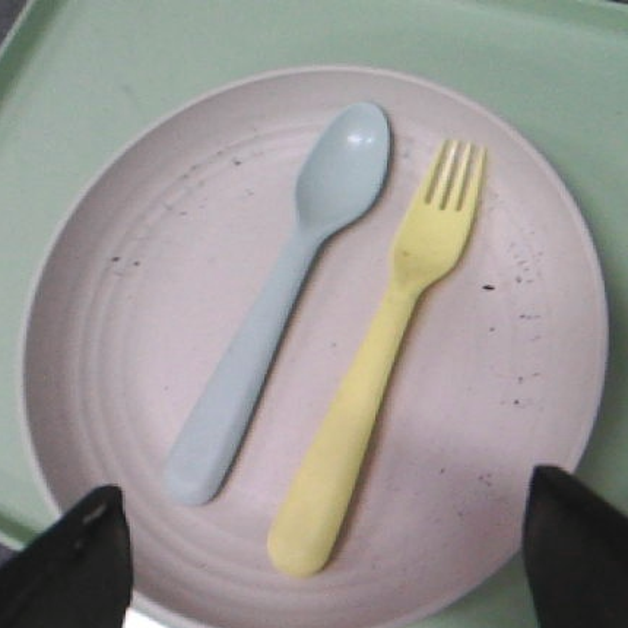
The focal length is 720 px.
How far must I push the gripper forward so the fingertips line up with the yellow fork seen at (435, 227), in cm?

16.4

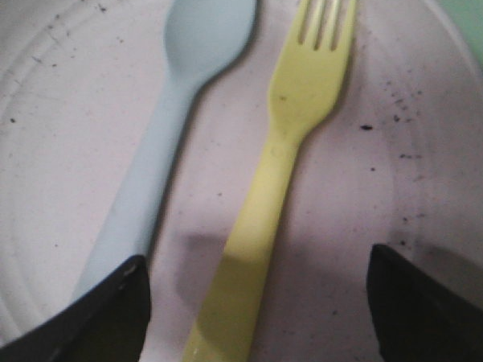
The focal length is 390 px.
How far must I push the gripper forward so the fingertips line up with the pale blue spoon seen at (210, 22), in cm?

6.2

